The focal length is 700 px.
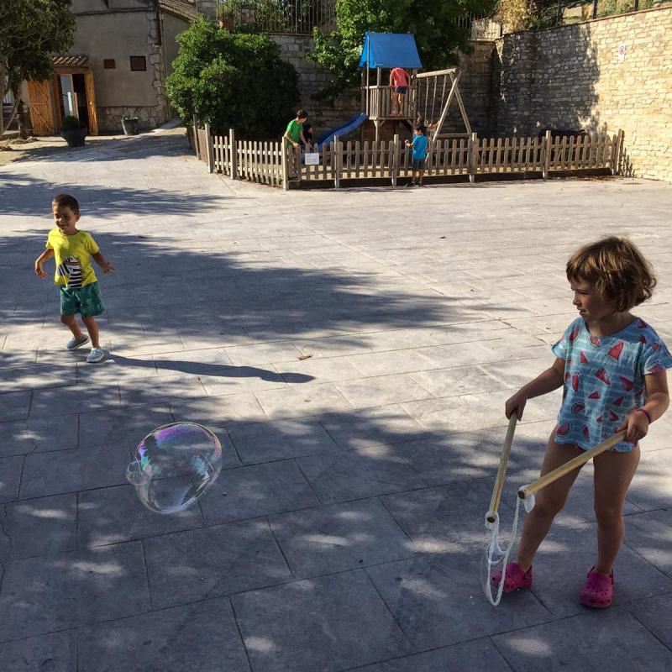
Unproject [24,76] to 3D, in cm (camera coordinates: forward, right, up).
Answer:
(2577, -1151, 962)

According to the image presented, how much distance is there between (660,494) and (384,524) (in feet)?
4.91

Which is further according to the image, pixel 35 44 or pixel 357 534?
pixel 35 44

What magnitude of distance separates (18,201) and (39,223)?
128 inches

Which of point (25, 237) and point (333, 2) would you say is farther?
point (333, 2)

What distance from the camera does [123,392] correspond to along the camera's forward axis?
200 inches

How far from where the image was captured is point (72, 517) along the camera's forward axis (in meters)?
3.53

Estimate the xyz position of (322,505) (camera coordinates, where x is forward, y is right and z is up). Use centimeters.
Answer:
(362, -7, -88)

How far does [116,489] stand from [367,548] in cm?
145

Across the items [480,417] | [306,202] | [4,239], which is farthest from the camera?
[306,202]

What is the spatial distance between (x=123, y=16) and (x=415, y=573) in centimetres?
3062

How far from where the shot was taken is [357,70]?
960 inches

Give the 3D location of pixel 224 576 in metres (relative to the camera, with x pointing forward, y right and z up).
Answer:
(3.07, -0.49, -1.06)

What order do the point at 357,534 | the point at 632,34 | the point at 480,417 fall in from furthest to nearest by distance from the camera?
1. the point at 632,34
2. the point at 480,417
3. the point at 357,534

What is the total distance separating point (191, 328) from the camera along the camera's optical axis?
21.3 feet

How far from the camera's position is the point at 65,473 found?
3951 millimetres

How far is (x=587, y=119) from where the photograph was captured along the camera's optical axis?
21.8 m

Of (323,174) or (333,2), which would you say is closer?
(323,174)

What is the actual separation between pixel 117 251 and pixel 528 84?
19613mm

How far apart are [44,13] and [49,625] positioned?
26044 millimetres

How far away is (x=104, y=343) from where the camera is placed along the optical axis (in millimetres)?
6141

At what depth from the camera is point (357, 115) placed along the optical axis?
24.5m

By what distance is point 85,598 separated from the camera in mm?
2947
